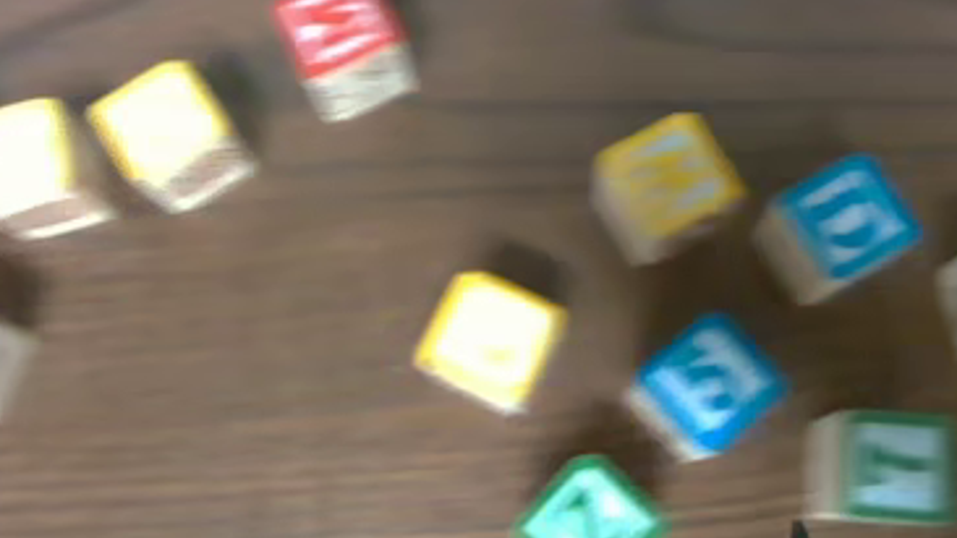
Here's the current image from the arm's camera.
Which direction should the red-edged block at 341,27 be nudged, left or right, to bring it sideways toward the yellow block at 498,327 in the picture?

right

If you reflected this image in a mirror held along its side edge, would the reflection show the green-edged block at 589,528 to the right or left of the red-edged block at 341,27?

left

